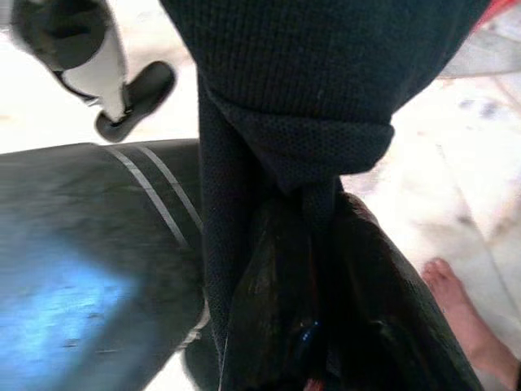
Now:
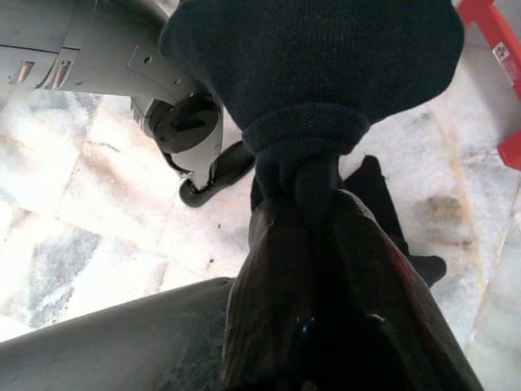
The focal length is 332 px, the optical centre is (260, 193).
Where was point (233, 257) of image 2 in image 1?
hidden
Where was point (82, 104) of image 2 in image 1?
out of view
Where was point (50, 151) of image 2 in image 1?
out of view
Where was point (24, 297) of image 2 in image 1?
out of view
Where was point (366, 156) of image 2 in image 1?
hidden
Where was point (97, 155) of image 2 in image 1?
out of view
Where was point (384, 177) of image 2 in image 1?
hidden
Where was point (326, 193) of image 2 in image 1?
on the gripper
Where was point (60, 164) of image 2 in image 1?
out of view
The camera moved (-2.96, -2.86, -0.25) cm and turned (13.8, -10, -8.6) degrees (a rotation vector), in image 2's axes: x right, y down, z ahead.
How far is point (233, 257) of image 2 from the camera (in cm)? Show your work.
Match in image 1: hidden, so can't triangulate
Estimated depth ≈ 64.9 cm
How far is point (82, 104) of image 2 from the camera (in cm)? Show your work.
Match in image 1: out of view, so can't triangulate
Estimated depth ≈ 74.4 cm
